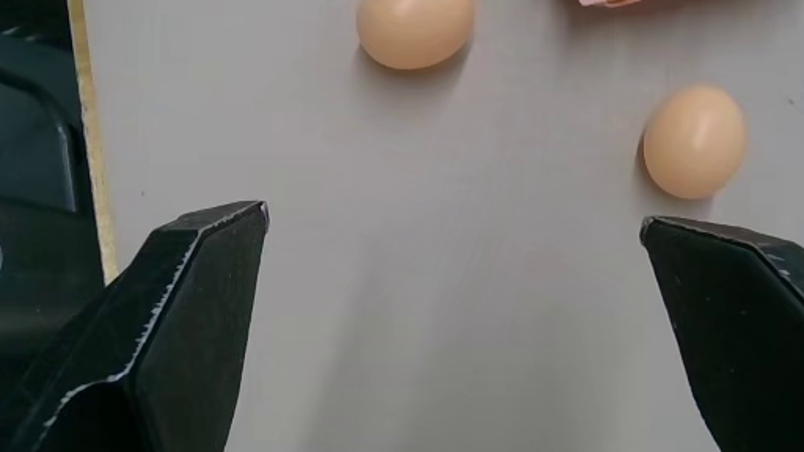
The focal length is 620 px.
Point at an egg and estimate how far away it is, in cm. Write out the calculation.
Position in the image: (698, 134)
Edges: (655, 182), (735, 102)
Size in the image = √((735 − 655)² + (182 − 102)²) = 113 px
Actual size ≈ 4.5 cm
Depth = focal length × actual size ÷ size in the image = 620 × 4.5 ÷ 113 = 24.7 cm
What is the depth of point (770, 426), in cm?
7.1
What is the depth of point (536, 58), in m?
0.264
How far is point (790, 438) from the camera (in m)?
0.068
